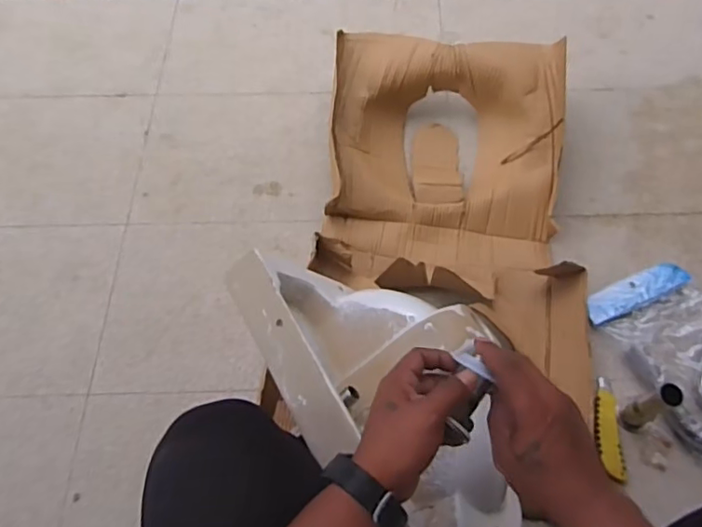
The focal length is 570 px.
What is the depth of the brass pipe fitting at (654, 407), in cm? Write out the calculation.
Edge pixels: (621, 424), (681, 389)
Physical size across the line of sight: about 9.9 cm
Size in the image = sqrt((681 - 621)^2 + (424 - 389)^2) = 69 px
Distance from the camera = focal length * physical size / size in the image = 570 * 9.9 / 69 = 81.8 cm
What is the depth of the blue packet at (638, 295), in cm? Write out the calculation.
Edge pixels: (588, 317), (687, 272)
Physical size across the line of sight: about 18.2 cm
Size in the image = sqrt((687 - 588)^2 + (317 - 272)^2) = 109 px
Distance from the camera = focal length * physical size / size in the image = 570 * 18.2 / 109 = 95.2 cm
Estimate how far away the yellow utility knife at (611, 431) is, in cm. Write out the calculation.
Edge pixels: (600, 377), (615, 481)
Physical size across the line of sight: about 16.1 cm
Size in the image = sqrt((615 - 600)^2 + (481 - 377)^2) = 105 px
Distance from the camera = focal length * physical size / size in the image = 570 * 16.1 / 105 = 87.4 cm
